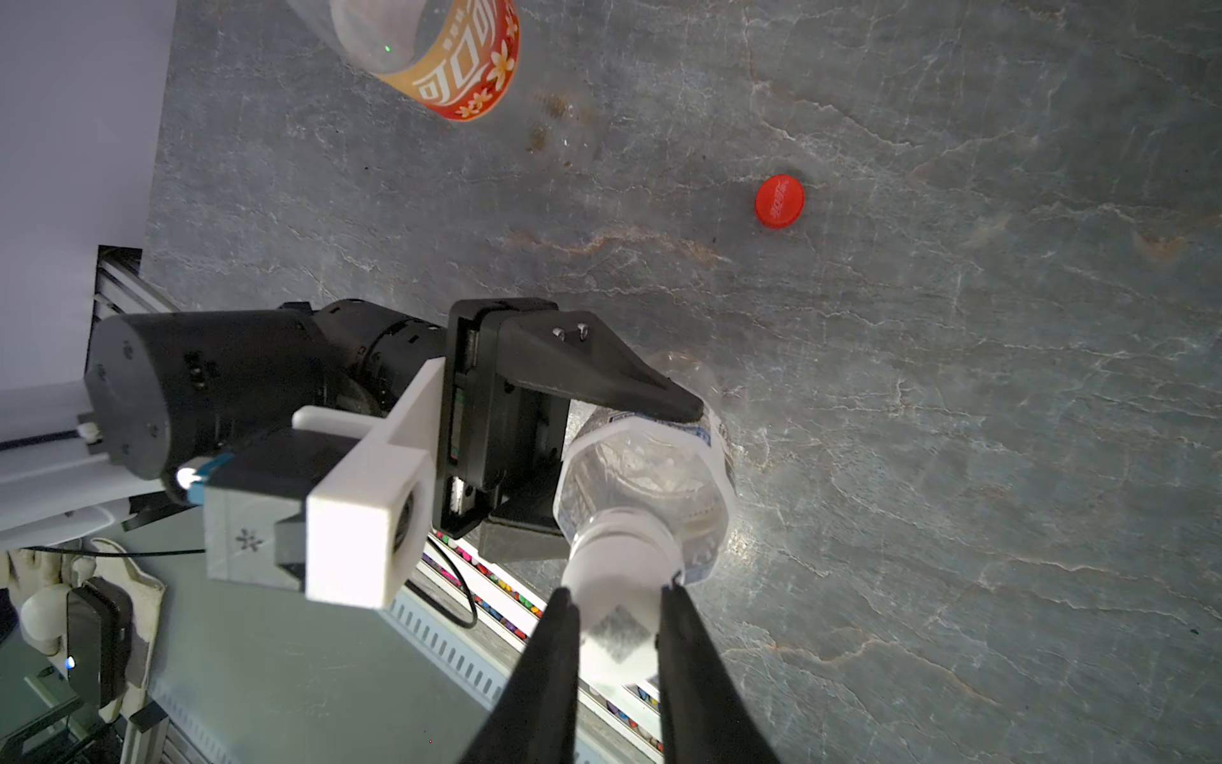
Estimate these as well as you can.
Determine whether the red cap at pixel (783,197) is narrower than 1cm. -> nope
